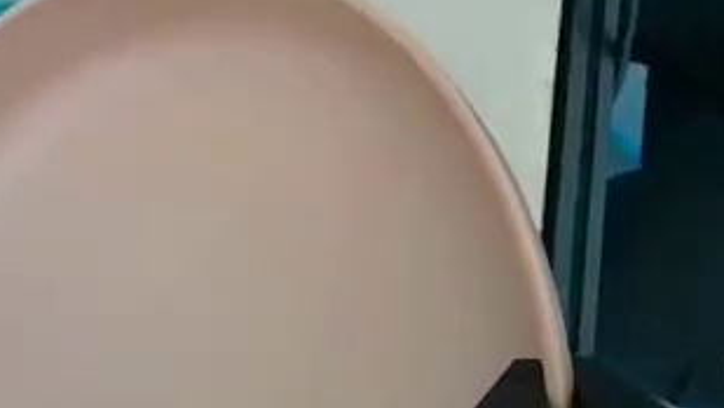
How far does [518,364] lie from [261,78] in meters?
0.086

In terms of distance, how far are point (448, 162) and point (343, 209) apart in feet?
0.079

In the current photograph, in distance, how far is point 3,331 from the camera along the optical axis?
0.575ft

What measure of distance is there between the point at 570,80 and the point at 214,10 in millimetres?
174

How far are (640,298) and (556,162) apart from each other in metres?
0.267

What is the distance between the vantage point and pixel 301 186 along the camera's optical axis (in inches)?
5.95

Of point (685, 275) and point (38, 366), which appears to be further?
point (685, 275)

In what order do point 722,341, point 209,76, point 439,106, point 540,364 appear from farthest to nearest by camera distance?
point 722,341, point 209,76, point 439,106, point 540,364

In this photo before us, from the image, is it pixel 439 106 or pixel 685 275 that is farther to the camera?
pixel 685 275

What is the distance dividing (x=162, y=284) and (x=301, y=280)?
32 millimetres

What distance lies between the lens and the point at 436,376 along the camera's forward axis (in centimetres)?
12.8

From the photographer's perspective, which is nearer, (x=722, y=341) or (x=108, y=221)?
(x=108, y=221)

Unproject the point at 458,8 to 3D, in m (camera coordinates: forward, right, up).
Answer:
(0.289, 0.037, 0.073)

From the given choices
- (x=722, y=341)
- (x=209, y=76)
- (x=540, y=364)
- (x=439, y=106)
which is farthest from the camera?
(x=722, y=341)

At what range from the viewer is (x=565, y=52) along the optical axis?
300mm

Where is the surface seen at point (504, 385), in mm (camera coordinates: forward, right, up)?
(91, 18, -22)

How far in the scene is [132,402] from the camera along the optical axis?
15.8 cm

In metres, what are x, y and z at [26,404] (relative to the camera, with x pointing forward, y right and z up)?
(0.168, -0.069, -0.042)

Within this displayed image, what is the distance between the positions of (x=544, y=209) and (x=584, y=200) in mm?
17

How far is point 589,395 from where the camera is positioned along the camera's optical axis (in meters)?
0.087

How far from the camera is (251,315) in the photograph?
0.493ft

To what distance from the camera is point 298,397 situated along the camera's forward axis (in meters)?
0.141

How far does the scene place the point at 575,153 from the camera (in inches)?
11.42
